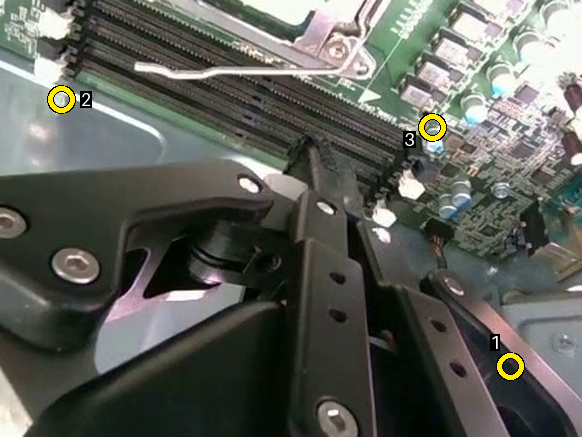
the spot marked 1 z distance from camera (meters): 0.105
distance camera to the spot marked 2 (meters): 0.207
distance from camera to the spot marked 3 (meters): 0.208
